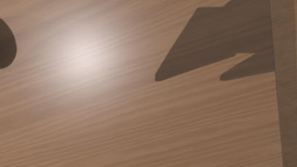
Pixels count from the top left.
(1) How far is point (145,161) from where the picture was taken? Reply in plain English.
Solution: Somewhere near 25.9cm.
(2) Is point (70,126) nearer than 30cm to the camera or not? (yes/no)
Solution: Yes.
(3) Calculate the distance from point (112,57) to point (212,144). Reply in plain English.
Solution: Just about 16.6cm.
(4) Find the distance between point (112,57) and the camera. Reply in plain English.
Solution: Around 20.0cm.
